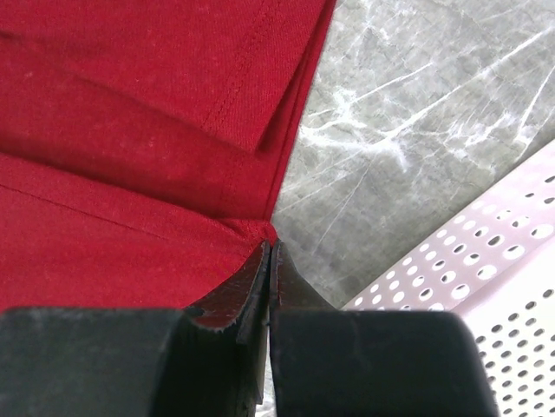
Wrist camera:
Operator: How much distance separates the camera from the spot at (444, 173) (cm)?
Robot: Approx. 18.2 cm
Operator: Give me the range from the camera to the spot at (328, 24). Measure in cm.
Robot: Approx. 15.7 cm
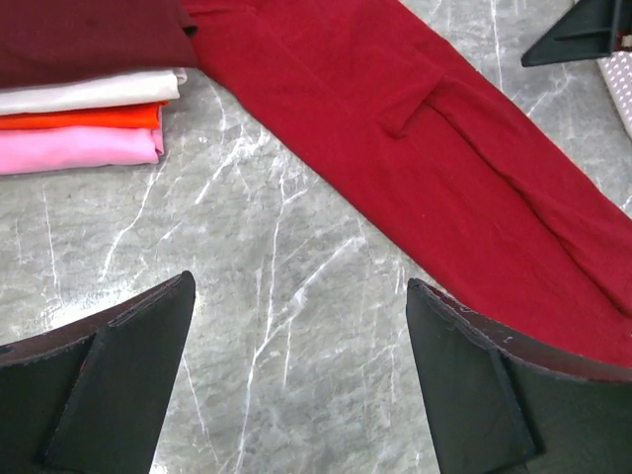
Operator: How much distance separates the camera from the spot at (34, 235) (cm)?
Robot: Approx. 31.7 cm
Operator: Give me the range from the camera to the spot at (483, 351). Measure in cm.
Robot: Approx. 8.1 cm
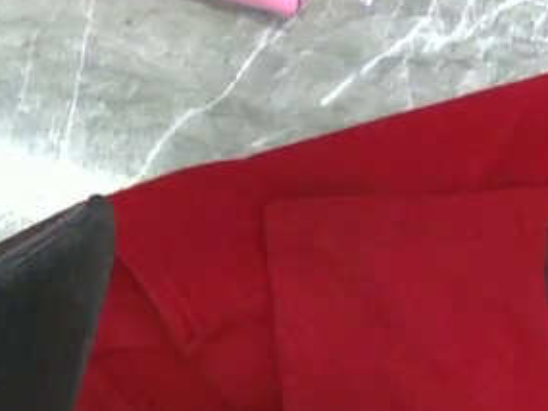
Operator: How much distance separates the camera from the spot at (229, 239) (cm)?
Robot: Approx. 36.8 cm
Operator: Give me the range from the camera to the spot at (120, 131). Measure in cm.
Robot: Approx. 36.9 cm
